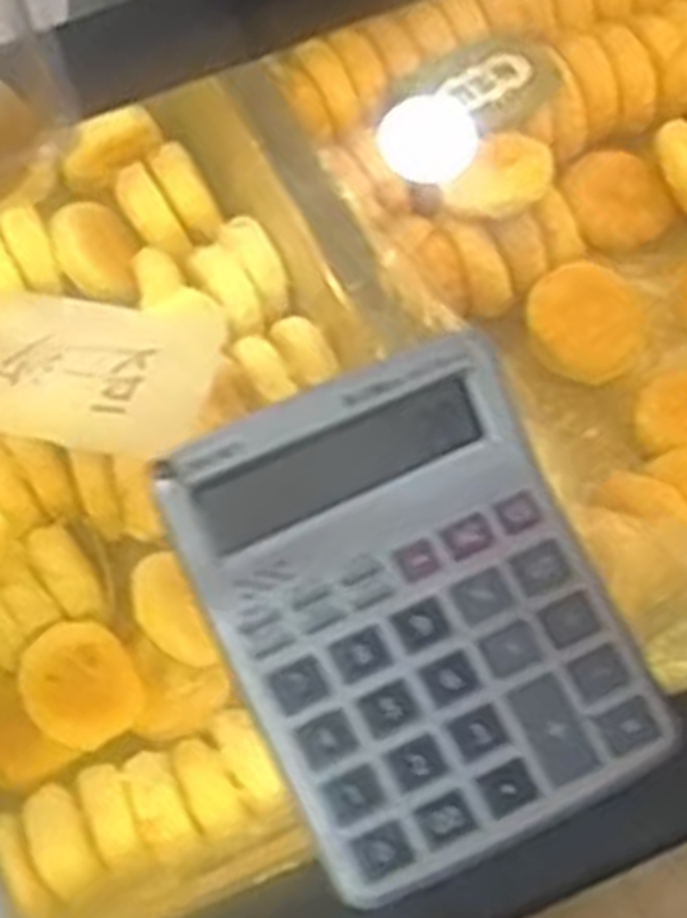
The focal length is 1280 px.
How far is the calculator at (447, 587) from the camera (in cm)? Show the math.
Edges: (307, 392), (520, 840)
True size ~ 17.3 cm
Size in pixels = sqrt((520 - 307)**2 + (840 - 392)**2) = 496 px
Distance from the camera = focal length * true size / size in pixels = 1280 * 17.3 / 496 = 44.6 cm
